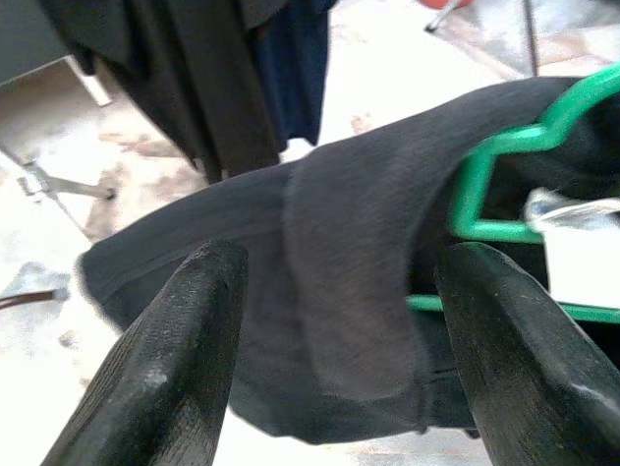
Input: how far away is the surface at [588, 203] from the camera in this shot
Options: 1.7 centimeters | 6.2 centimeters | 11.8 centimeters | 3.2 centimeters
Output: 11.8 centimeters
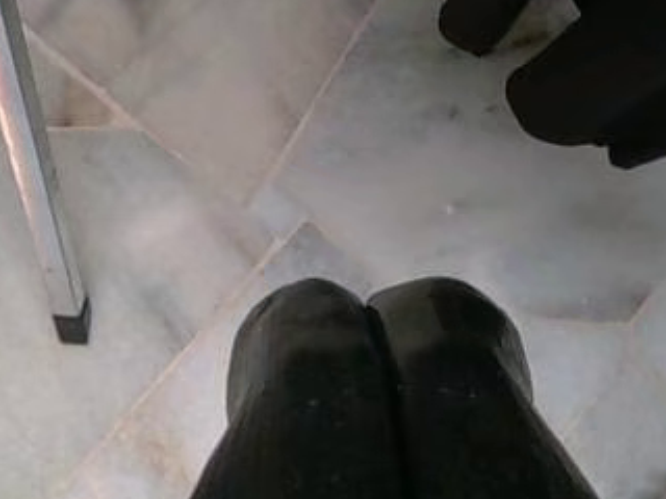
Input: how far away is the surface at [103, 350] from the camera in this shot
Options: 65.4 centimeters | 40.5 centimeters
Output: 65.4 centimeters
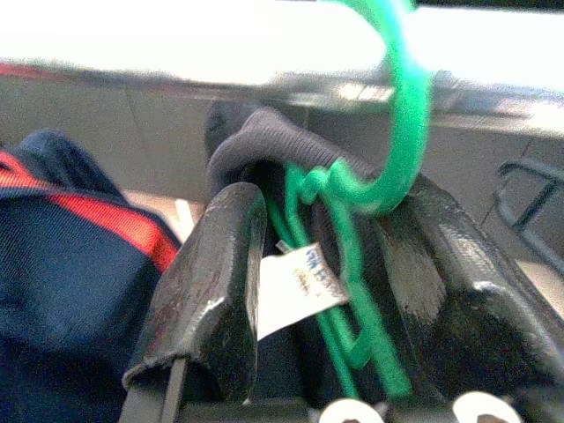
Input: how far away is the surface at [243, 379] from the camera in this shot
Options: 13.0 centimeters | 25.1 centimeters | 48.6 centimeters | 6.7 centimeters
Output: 6.7 centimeters
